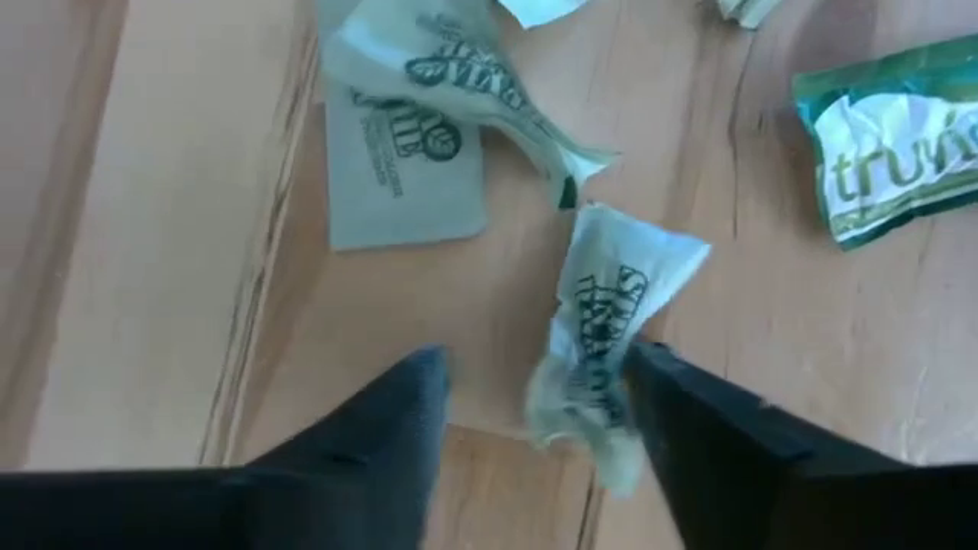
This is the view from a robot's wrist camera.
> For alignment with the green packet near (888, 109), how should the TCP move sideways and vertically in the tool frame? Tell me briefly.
I'd say 6.7 cm to the right and 5.3 cm up.
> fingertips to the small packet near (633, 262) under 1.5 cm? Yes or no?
No
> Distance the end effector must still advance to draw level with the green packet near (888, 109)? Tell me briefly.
Close to 0.7 cm.
